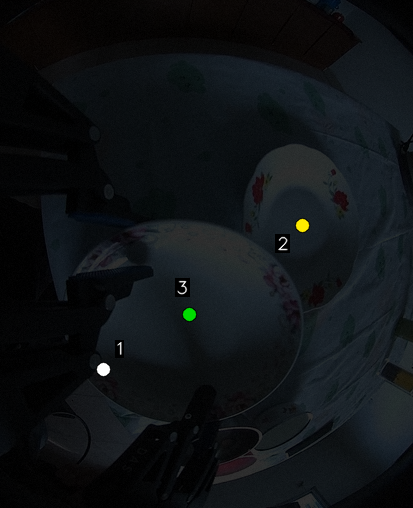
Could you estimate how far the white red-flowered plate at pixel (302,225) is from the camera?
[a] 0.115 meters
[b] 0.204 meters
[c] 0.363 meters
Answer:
b
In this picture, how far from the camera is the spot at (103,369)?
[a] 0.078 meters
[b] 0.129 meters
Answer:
b
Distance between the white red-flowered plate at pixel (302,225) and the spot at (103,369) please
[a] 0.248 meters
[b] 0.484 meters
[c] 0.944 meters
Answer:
a
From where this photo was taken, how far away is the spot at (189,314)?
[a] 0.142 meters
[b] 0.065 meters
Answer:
a
